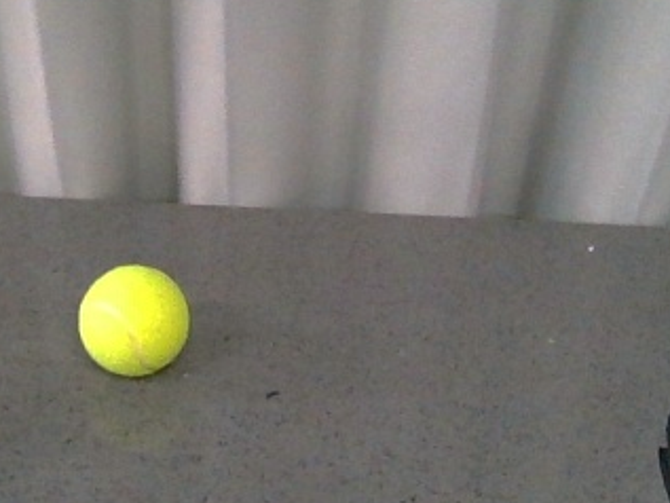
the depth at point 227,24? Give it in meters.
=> 0.630 m
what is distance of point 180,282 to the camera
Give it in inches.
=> 24.1 in
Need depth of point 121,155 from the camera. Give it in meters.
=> 0.712 m
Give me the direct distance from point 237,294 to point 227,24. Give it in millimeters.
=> 206 mm
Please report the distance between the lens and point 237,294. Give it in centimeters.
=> 60.4 cm
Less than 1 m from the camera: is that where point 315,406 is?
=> yes
